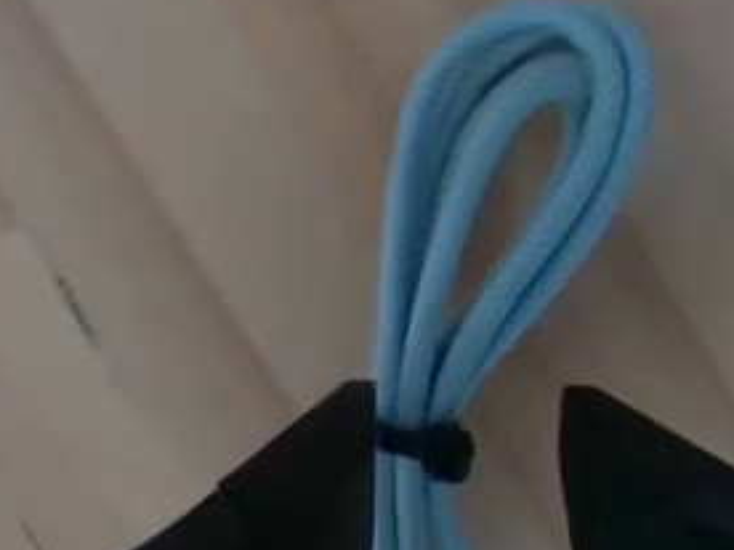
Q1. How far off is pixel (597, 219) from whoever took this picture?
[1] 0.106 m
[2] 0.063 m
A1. 1

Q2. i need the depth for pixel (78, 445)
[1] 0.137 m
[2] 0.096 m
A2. 1

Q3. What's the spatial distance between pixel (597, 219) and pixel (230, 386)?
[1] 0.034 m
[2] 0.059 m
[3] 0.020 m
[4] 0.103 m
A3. 2

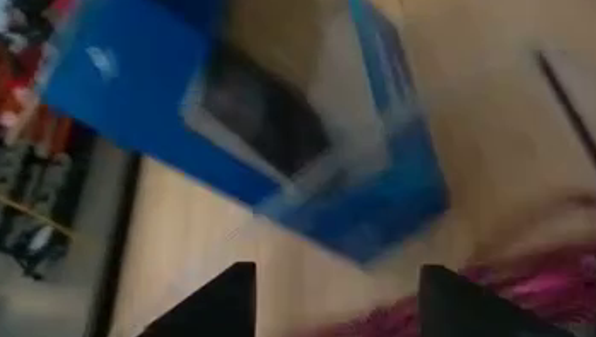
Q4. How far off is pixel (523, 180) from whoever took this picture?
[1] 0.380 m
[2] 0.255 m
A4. 2

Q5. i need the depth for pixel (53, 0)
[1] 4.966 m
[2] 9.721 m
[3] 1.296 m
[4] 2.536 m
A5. 4

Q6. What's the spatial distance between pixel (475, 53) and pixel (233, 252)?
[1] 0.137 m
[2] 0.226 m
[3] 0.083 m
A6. 2

